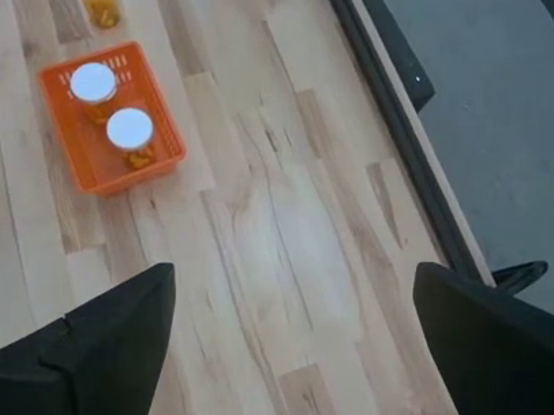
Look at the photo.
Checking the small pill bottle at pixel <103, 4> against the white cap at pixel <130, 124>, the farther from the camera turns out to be the small pill bottle.
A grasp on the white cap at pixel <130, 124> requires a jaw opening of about 46 mm.
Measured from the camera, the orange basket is 498 mm away.
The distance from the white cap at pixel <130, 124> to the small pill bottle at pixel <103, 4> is 182 mm.
